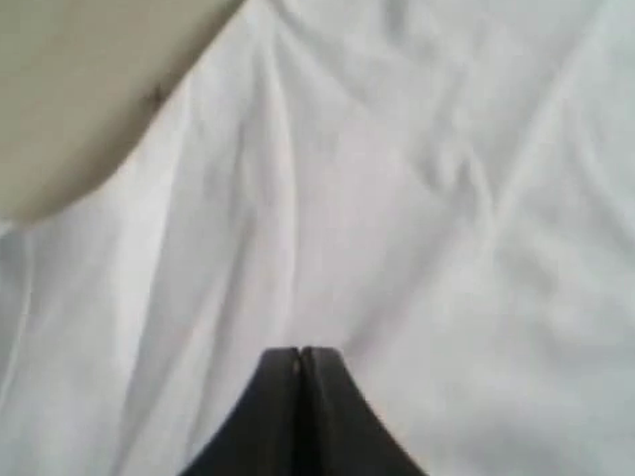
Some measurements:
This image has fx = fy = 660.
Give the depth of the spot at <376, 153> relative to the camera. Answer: 21 centimetres.
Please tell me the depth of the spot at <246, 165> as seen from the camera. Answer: 20 centimetres.
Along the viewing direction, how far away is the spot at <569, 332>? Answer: 21 centimetres.
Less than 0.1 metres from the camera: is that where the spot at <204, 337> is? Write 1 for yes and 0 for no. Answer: 0
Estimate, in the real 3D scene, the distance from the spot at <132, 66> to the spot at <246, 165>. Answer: 4 centimetres.
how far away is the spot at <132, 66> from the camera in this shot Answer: 20 centimetres.
